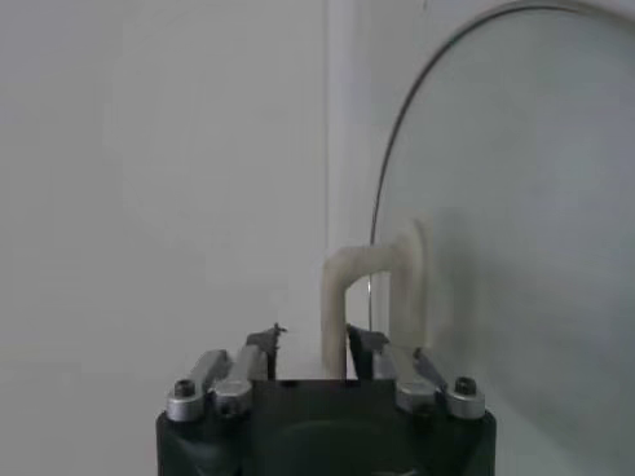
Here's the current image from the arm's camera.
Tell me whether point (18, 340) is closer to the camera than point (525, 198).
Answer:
No
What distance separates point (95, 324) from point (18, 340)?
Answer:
4 in
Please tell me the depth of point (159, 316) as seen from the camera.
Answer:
21 in
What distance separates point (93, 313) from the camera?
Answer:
20 in
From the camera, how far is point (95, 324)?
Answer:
20 in
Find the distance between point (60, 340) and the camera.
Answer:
20 in
